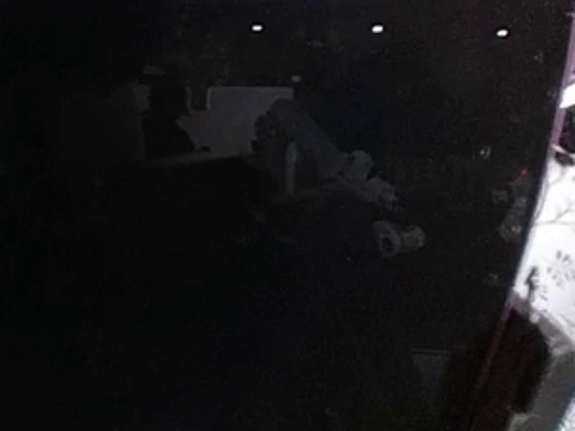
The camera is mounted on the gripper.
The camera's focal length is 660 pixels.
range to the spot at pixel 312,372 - 7cm
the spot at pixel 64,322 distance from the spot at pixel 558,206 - 50cm
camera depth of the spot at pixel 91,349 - 6cm
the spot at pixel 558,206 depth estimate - 49cm
